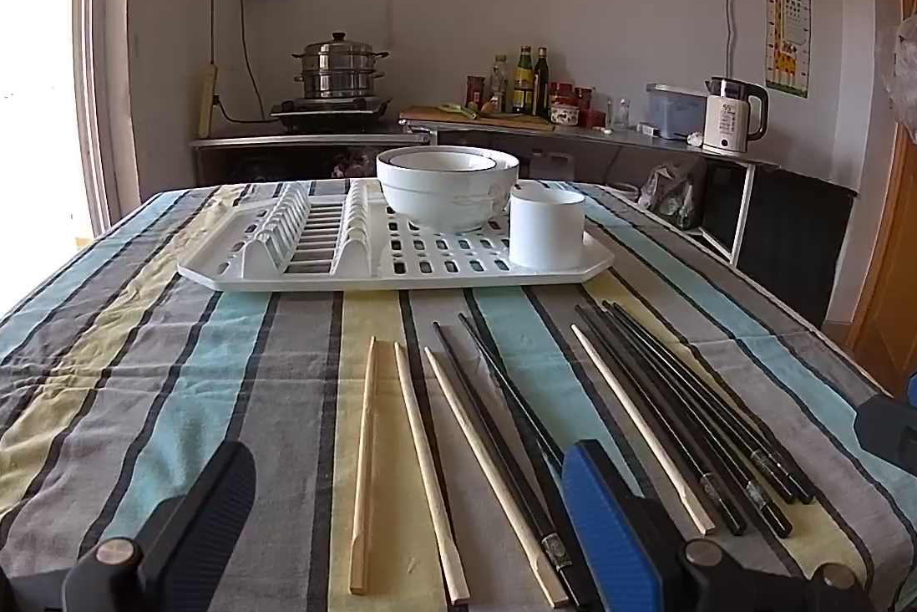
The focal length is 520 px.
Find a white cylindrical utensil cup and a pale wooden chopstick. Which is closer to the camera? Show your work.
White cylindrical utensil cup: at (545, 217), depth ≈ 41.2 cm
Pale wooden chopstick: at (694, 508), depth ≈ 20.0 cm
Comparison: 20.0 < 41.2
Closer: pale wooden chopstick
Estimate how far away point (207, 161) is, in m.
1.519
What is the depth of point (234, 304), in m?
0.393
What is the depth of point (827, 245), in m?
1.531
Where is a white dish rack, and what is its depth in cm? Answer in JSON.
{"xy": [295, 240], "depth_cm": 50.4}
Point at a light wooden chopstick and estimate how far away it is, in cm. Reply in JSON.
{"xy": [453, 568], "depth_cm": 17.9}
